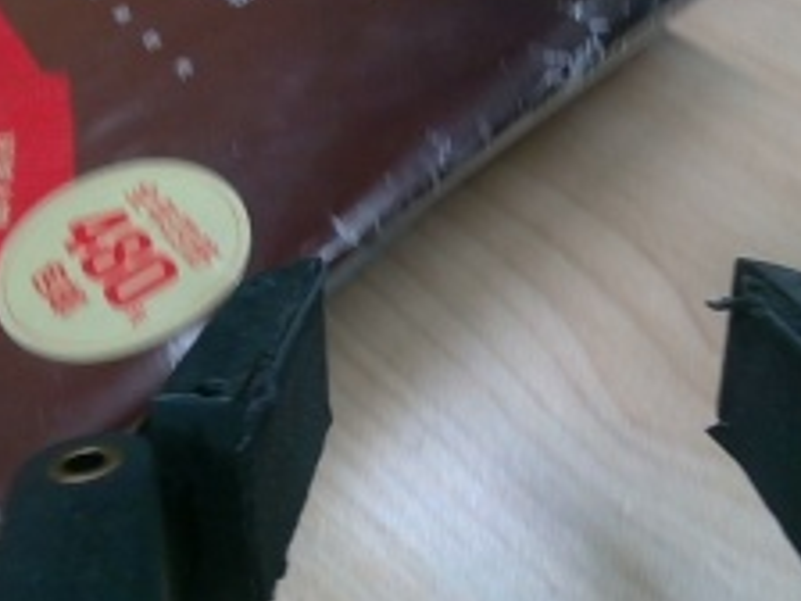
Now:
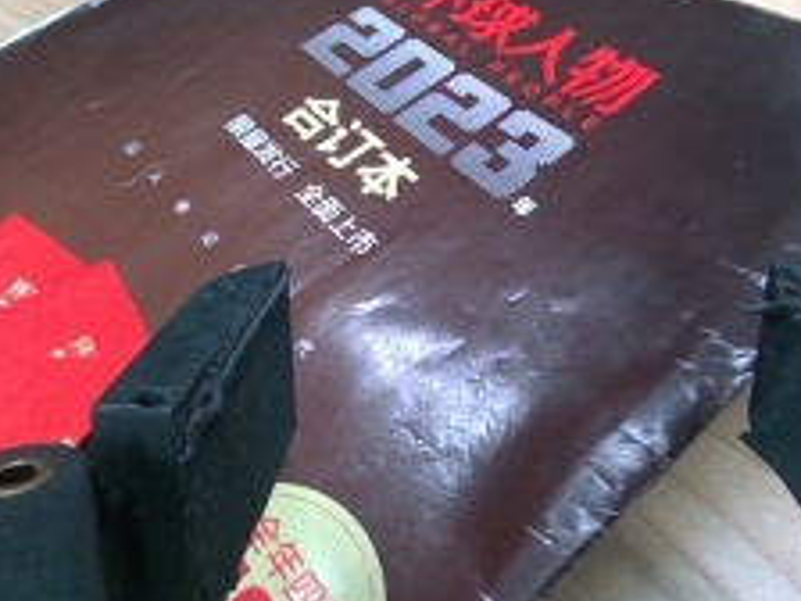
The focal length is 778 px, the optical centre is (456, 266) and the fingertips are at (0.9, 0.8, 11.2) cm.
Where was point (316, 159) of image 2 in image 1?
out of view
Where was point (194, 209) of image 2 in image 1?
out of view
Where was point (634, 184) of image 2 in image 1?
out of view
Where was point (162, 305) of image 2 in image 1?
[48, 39]
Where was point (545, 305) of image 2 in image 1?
[403, 44]
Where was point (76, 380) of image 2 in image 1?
out of view
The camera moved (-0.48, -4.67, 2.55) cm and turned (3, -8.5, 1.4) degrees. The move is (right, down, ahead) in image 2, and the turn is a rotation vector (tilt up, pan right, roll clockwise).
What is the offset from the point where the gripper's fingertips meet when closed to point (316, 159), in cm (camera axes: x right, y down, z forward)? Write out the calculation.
Match in image 1: out of view, so can't triangulate
Estimated depth ≈ 17.5 cm
Right of the camera = (x - centre x) · depth / focal length = (316 - 456) · 17.5 / 778 = -3.1 cm
Down from the camera = (y - centre y) · depth / focal length = (159 - 266) · 17.5 / 778 = -2.4 cm
From the fingertips = (right, down, depth) - fingertips = (-3.1, -2.4, 17.5) - (0.9, 0.8, 11.2) = (-4.0, -3.2, 6.3) cm
Is that point where the fingertips would close? no
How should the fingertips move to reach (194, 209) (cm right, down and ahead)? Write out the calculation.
Match in image 1: out of view, so can't triangulate
Estimated depth ≈ 17.1 cm
Right of the camera = (x - centre x) · depth / focal length = (194 - 456) · 17.1 / 778 = -5.8 cm
Down from the camera = (y - centre y) · depth / focal length = (209 - 266) · 17.1 / 778 = -1.3 cm
From the fingertips = (right, down, depth) - fingertips = (-5.8, -1.3, 17.1) - (0.9, 0.8, 11.2) = (-6.7, -2.1, 5.9) cm
Is that point where the fingertips would close? no
